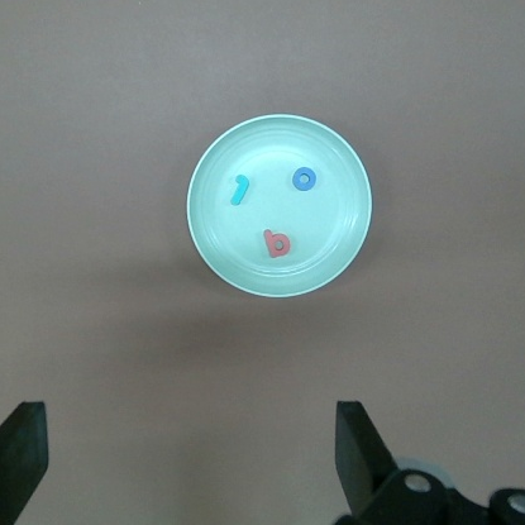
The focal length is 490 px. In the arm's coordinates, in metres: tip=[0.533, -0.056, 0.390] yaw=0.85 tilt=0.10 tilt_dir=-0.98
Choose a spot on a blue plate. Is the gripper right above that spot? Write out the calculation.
Blue plate: at (280, 195)
Spot straight below the gripper: (224, 217)
Error right in the picture ≈ 0.062 m
Error up in the picture ≈ 0.024 m
Picture right, in the arm's axes = (cos(yaw), sin(yaw)) = (cos(0.85), sin(0.85)) = (0.660, 0.751)
Picture up, in the arm's axes = (-sin(yaw), cos(yaw)) = (-0.751, 0.660)
Move = error right × picture right + error up × picture up = 0.062 × (0.660, 0.751) + 0.024 × (-0.751, 0.660) = (0.023, 0.062) m
New position = tip + move = (0.533, -0.056) + (0.023, 0.062) = (0.556, 0.006) m
Distance to move = √(0.023² + 0.062²) = 0.066 m
Lined up (within 0.02 m)? 0.066 ≥ 0.02, so no
